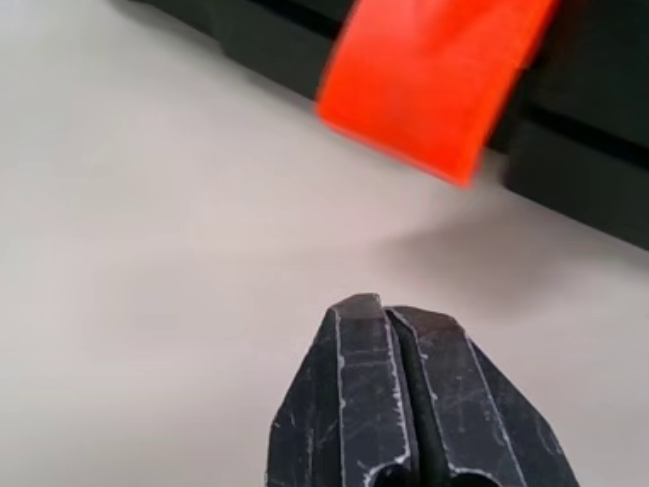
> How far does the latch seen at [440, 40] sit from pixel [590, 205]?
About 5.3 cm.
> Need depth of pixel [387, 464] from the camera.
About 6.2 cm.
> Depth to pixel [646, 445], please.
About 11.5 cm.
